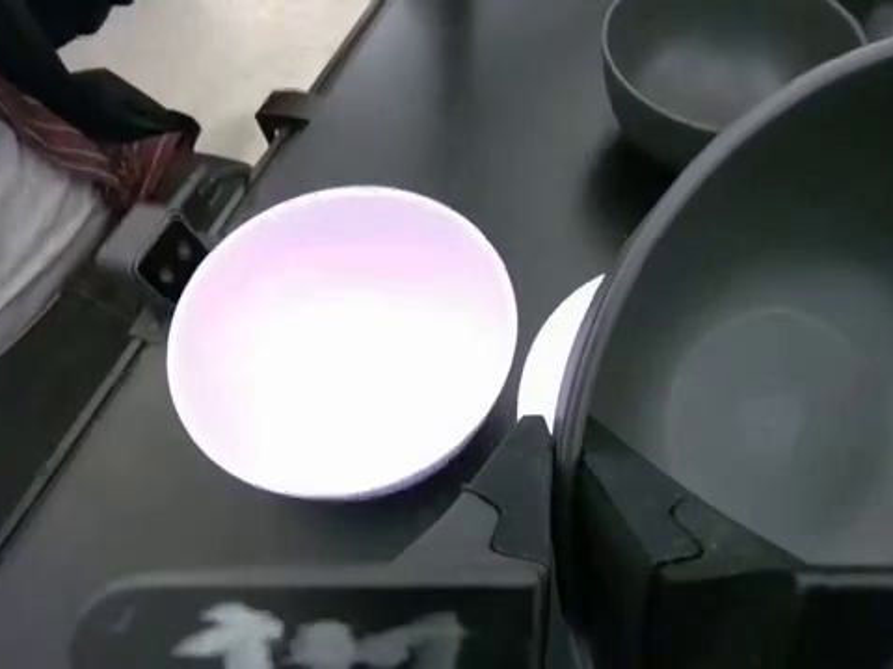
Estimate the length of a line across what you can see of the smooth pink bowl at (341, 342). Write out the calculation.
Real size ~ 14.8 cm
Opposite edges: (168, 342), (514, 342)
Size in the image = 514 - 168 = 346 px
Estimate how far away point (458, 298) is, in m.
0.30
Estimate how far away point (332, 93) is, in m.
0.45
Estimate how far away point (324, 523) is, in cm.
29.7
